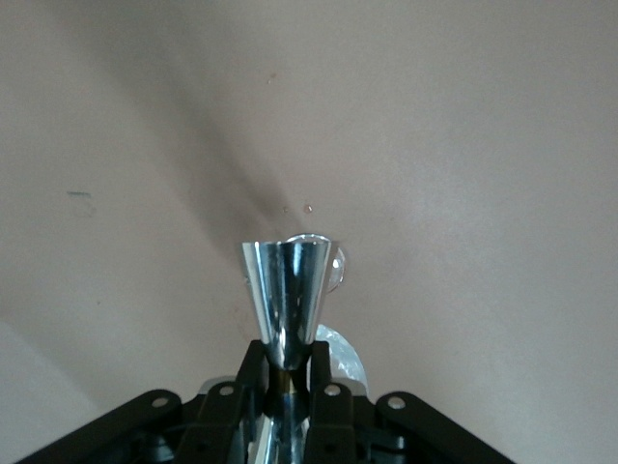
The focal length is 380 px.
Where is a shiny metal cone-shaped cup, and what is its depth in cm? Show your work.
Pixel: (288, 275)
Opposite edges: (289, 243), (291, 370)
Apparent span = √((291 - 289)² + (370 - 243)²) = 127 px
Actual span ≈ 4.9 cm
Distance = focal length · actual span / apparent span = 380 · 4.9 / 127 = 14.7 cm
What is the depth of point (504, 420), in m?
0.46
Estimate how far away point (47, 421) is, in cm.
47.2
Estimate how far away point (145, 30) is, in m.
0.26
